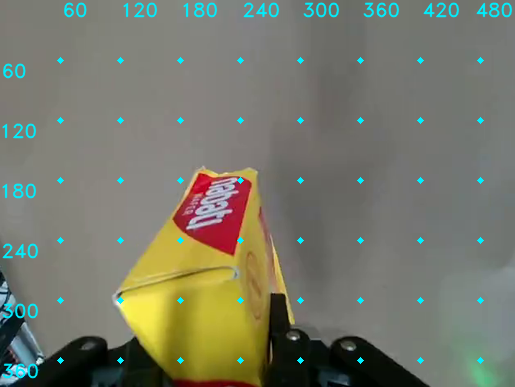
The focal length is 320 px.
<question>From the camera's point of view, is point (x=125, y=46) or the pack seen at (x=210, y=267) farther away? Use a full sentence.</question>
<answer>Of the pack seen at (x=210, y=267) and point (x=125, y=46), the one sitting further away is point (x=125, y=46).</answer>
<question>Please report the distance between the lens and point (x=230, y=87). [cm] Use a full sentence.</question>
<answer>The camera is separated from point (x=230, y=87) by 39.2 cm.</answer>
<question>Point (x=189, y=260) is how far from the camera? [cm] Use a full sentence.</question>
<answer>The range from the camera to point (x=189, y=260) is 9.1 cm.</answer>
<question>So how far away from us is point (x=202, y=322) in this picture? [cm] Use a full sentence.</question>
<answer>The estimated depth of point (x=202, y=322) from the camera is 8.8 cm.</answer>
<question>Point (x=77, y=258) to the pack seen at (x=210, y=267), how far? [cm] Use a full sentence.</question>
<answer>Measured point to point, point (x=77, y=258) and the pack seen at (x=210, y=267) are 55.6 cm apart.</answer>
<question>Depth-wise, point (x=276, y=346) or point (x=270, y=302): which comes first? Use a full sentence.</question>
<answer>From the camera's viewpoint, the closer of point (x=276, y=346) and point (x=270, y=302) is point (x=276, y=346).</answer>
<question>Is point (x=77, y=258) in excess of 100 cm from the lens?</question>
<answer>No</answer>
